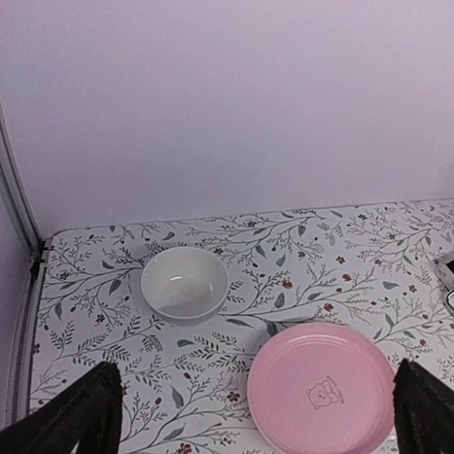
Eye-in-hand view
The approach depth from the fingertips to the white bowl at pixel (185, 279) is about 31 centimeters.
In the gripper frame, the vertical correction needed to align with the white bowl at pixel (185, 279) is 19 centimeters down.
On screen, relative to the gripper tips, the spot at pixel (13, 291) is higher.
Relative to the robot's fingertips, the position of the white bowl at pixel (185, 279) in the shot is higher.
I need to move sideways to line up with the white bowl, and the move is 10 centimeters left.
